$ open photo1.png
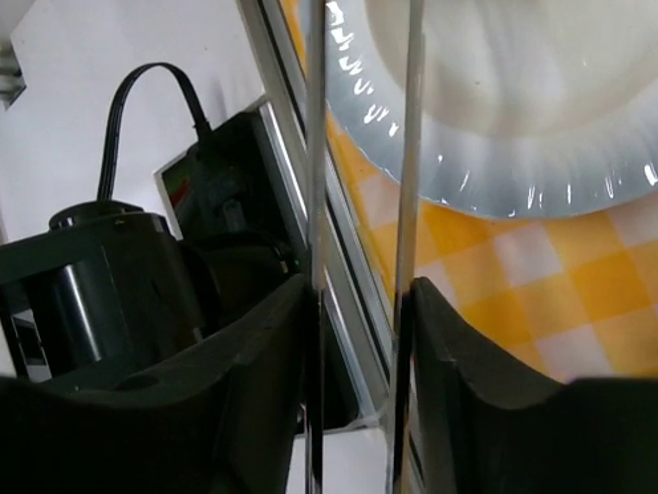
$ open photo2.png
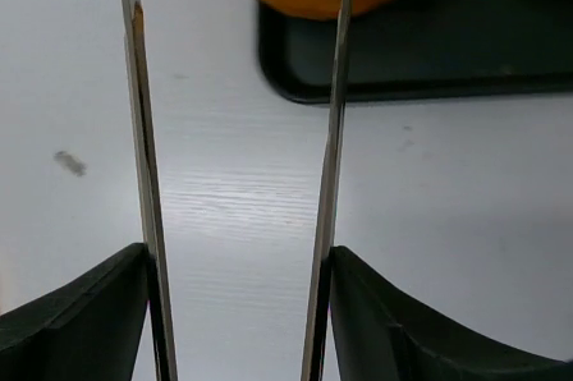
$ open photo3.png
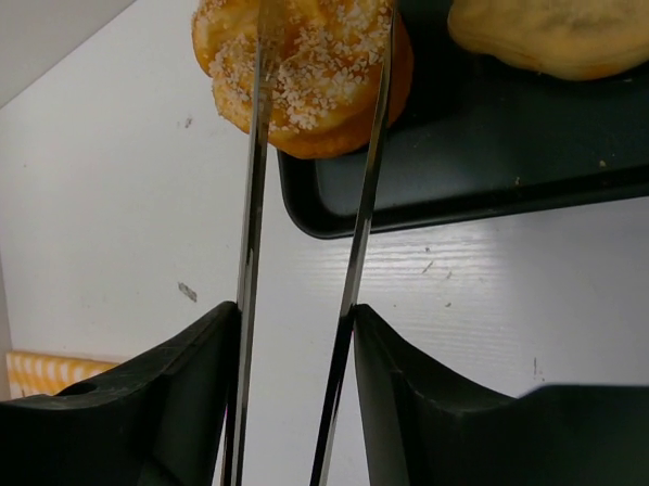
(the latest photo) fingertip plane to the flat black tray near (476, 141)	13.0 centimetres
